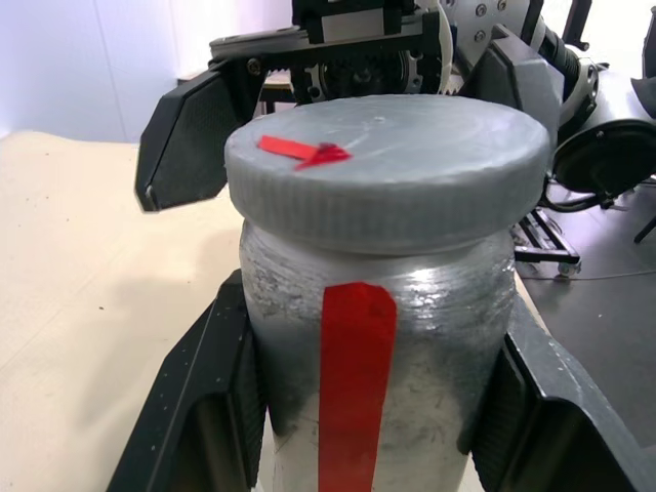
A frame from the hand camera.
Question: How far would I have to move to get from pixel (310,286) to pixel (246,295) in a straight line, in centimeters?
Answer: 1.5 centimetres

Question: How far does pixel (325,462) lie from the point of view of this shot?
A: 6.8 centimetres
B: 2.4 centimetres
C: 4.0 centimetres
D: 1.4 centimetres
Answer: A: 6.8 centimetres

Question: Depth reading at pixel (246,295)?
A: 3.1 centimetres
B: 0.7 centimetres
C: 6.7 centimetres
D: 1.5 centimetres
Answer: C: 6.7 centimetres

